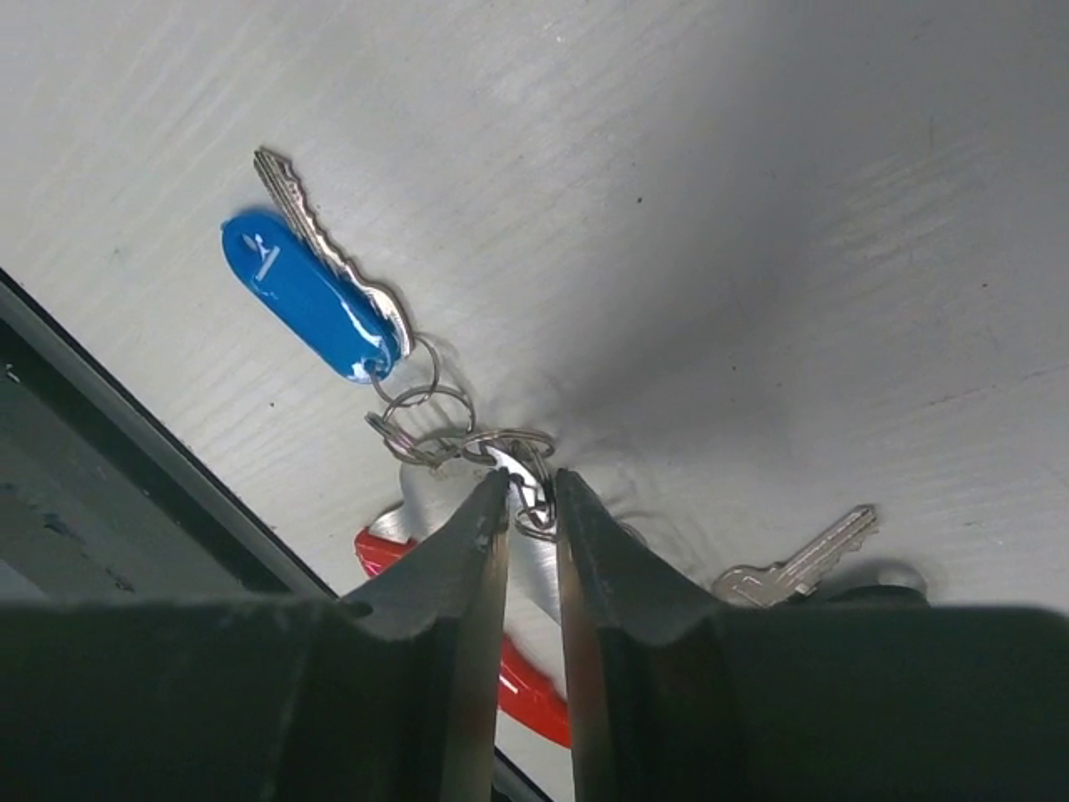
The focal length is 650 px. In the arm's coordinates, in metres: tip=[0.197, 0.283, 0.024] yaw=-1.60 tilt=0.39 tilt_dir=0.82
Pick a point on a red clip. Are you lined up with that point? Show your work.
Red clip: at (535, 685)
Spot straight below the gripper: (546, 452)
Gap right in the picture ≈ -0.003 m
Gap up in the picture ≈ -0.105 m
Picture right, in the arm's axes = (cos(yaw), sin(yaw)) = (cos(-1.60), sin(-1.60)) = (-0.029, -1.000)
Picture up, in the arm's axes = (-sin(yaw), cos(yaw)) = (1.000, -0.029)
Move = gap right * picture right + gap up * picture up = -0.003 * (-0.029, -1.000) + (-0.105) * (1.000, -0.029) = (-0.105, 0.006) m
New position = tip + move = (0.197, 0.283) + (-0.105, 0.006) = (0.092, 0.289) m
Distance to move = sqrt((-0.105)^2 + 0.006^2) = 0.105 m
Lined up (within 0.02 m)? 0.105 >= 0.02, so no
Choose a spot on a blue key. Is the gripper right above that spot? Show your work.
Blue key: at (309, 309)
Spot straight below the gripper: (546, 452)
Gap right in the picture ≈ -0.056 m
Gap up in the picture ≈ 0.032 m
Picture right, in the arm's axes = (cos(yaw), sin(yaw)) = (cos(-1.60), sin(-1.60)) = (-0.029, -1.000)
Picture up, in the arm's axes = (-sin(yaw), cos(yaw)) = (1.000, -0.029)
Move = gap right * picture right + gap up * picture up = -0.056 * (-0.029, -1.000) + 0.032 * (1.000, -0.029) = (0.034, 0.055) m
New position = tip + move = (0.197, 0.283) + (0.034, 0.055) = (0.231, 0.338) m
Distance to move = sqrt(0.034^2 + 0.055^2) = 0.065 m
Lined up (within 0.02 m)? 0.065 >= 0.02, so no
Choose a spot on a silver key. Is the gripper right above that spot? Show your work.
Silver key: at (802, 560)
Spot straight below the gripper: (546, 452)
Gap right in the picture ≈ 0.065 m
Gap up in the picture ≈ -0.020 m
Picture right, in the arm's axes = (cos(yaw), sin(yaw)) = (cos(-1.60), sin(-1.60)) = (-0.029, -1.000)
Picture up, in the arm's axes = (-sin(yaw), cos(yaw)) = (1.000, -0.029)
Move = gap right * picture right + gap up * picture up = 0.065 * (-0.029, -1.000) + (-0.020) * (1.000, -0.029) = (-0.022, -0.064) m
New position = tip + move = (0.197, 0.283) + (-0.022, -0.064) = (0.175, 0.219) m
Distance to move = sqrt((-0.022)^2 + (-0.064)^2) = 0.068 m
Lined up (within 0.02 m)? 0.068 >= 0.02, so no
